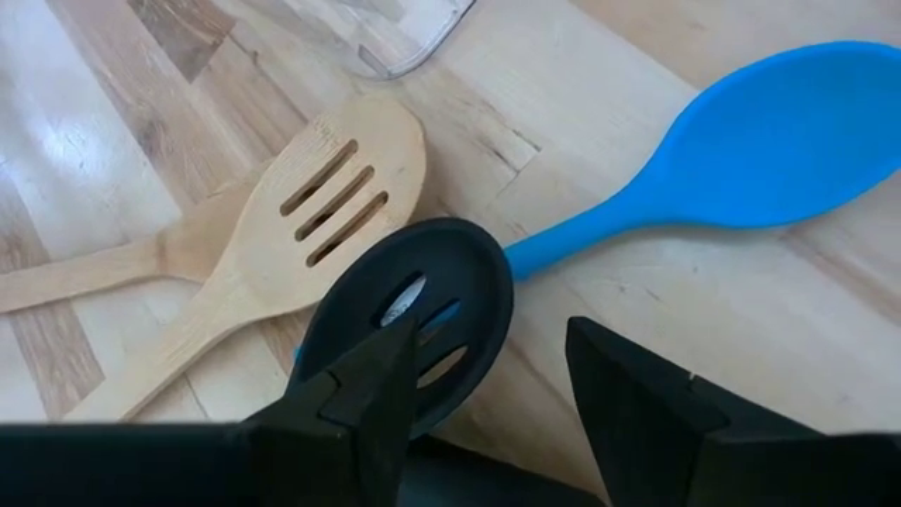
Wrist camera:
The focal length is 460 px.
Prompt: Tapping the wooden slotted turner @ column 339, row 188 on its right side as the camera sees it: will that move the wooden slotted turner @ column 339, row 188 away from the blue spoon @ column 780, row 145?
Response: yes

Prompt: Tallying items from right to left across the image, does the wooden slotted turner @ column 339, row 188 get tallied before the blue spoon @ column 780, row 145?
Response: no

